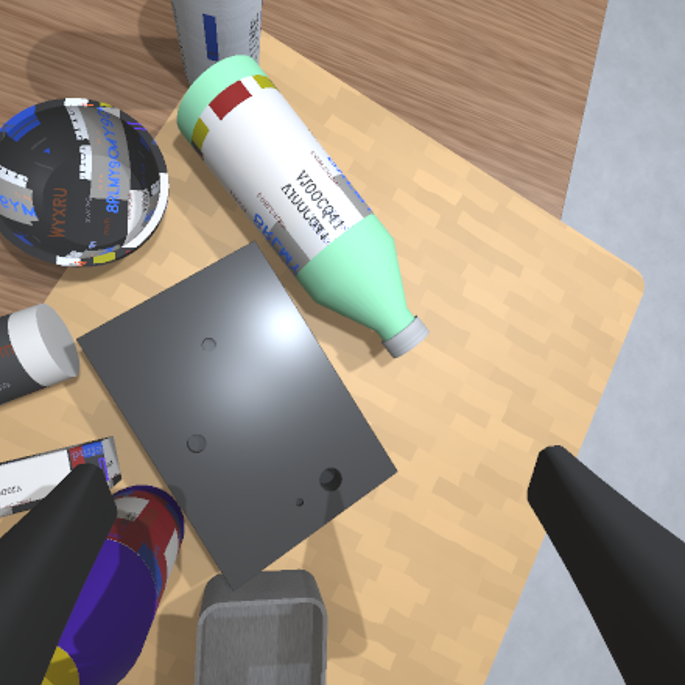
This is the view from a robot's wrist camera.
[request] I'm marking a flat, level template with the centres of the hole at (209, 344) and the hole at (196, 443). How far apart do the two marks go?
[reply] 6 centimetres
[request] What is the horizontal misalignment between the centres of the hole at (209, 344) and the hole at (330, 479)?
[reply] 11 centimetres
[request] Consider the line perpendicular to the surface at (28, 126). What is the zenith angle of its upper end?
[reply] 75 deg
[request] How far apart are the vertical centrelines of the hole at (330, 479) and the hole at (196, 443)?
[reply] 8 centimetres
